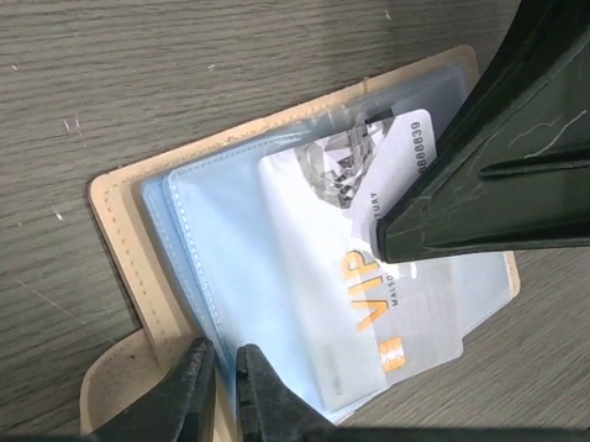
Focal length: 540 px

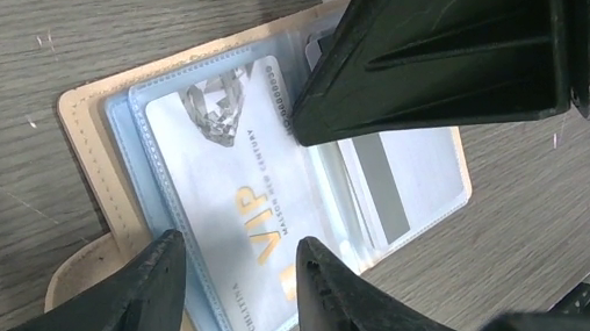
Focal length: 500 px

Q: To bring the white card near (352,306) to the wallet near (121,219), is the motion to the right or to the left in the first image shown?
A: Left
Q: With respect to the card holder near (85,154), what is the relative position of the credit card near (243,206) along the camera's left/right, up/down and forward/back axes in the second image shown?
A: 4.4 cm right, 1.5 cm down and 2.5 cm forward
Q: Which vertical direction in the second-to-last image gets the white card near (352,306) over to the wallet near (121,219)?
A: Up
